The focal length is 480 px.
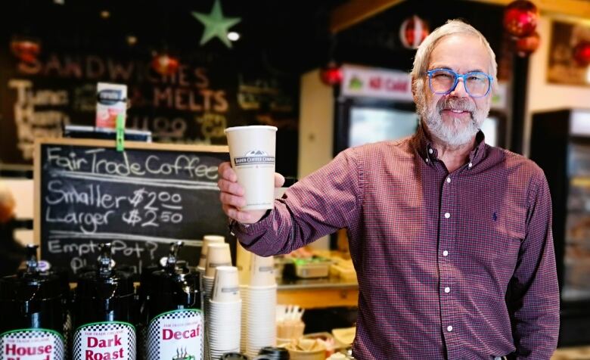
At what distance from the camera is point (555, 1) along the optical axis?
427cm

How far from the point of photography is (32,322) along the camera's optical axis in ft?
4.50

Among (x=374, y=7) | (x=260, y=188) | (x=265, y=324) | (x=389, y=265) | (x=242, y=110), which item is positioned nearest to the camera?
(x=260, y=188)

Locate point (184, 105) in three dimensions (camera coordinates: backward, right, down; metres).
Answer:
(-5.43, -1.25, -0.84)

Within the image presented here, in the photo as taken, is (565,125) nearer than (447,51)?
No

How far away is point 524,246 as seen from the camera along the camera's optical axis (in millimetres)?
1608

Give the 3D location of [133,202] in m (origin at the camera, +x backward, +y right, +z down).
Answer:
(-2.18, -0.73, 0.10)

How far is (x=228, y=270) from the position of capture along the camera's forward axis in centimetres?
174

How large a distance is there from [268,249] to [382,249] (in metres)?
0.39

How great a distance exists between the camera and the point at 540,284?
5.32 ft

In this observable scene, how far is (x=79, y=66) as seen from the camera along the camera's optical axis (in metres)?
5.07

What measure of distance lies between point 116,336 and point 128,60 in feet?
14.3

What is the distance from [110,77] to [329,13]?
2496 millimetres

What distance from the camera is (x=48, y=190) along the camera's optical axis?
2104mm

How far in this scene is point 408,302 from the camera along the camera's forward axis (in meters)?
1.51

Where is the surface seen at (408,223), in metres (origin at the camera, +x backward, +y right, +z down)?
(-1.55, 0.36, 0.14)

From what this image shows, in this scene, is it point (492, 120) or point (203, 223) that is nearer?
point (203, 223)

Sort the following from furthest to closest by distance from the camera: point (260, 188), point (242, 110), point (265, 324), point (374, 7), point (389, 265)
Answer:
point (242, 110)
point (374, 7)
point (265, 324)
point (389, 265)
point (260, 188)

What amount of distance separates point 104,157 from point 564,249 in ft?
16.2

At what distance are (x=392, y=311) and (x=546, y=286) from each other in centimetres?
55

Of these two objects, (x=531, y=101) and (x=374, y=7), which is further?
(x=531, y=101)

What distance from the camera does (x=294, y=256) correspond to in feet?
10.9

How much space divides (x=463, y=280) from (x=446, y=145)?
1.47ft
